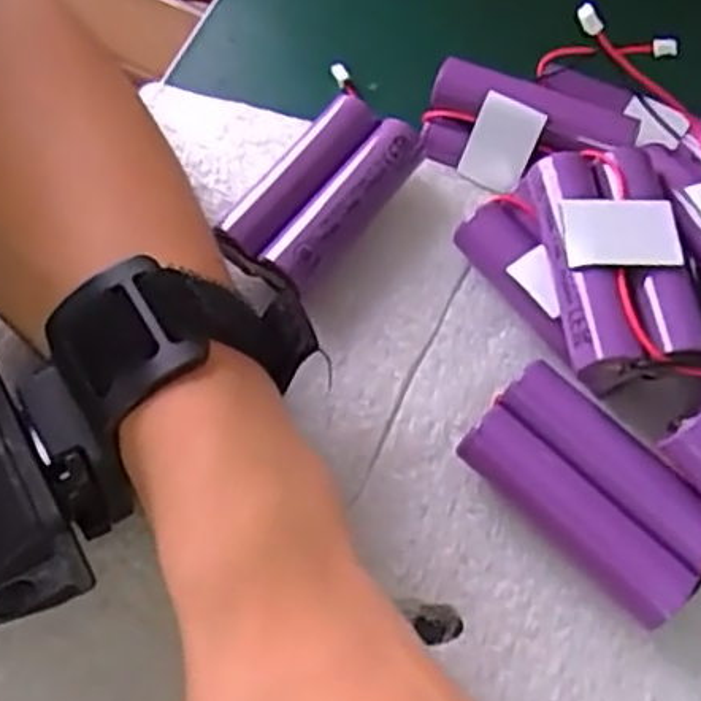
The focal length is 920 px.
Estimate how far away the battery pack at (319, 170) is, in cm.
29.2
